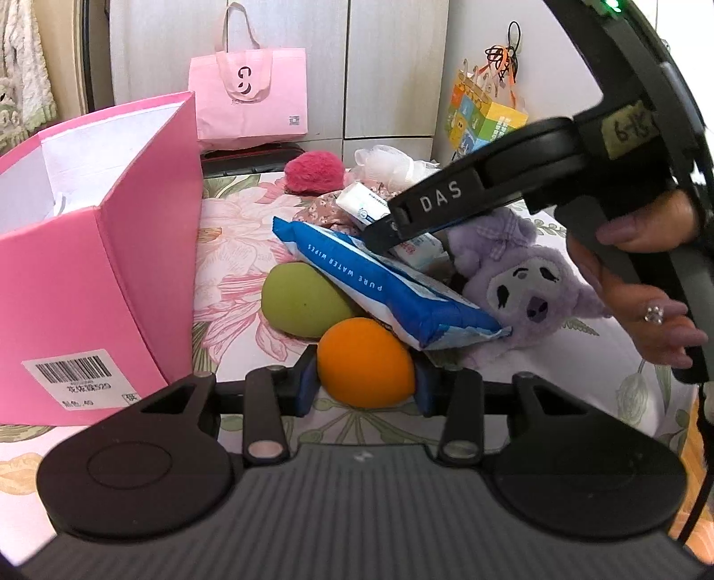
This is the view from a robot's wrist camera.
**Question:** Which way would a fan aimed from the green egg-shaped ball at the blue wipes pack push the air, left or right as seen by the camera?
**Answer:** Right

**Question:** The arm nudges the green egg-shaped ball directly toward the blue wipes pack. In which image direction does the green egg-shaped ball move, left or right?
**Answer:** Right

